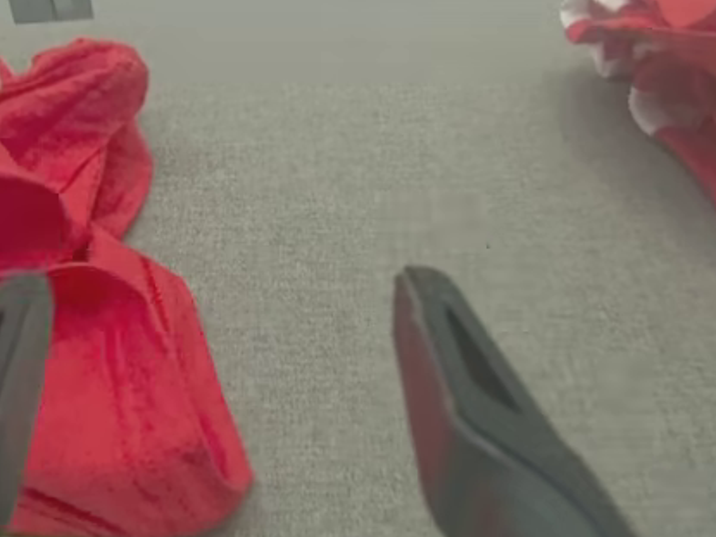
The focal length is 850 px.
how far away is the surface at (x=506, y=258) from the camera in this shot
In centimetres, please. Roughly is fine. 26 centimetres.
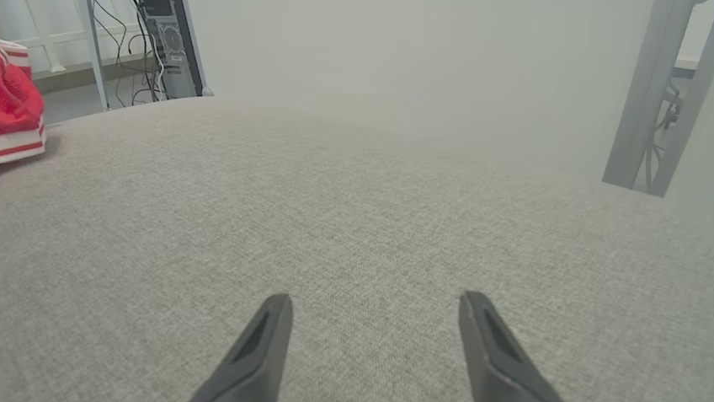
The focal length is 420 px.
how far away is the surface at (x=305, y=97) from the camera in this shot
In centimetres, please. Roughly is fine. 88 centimetres.
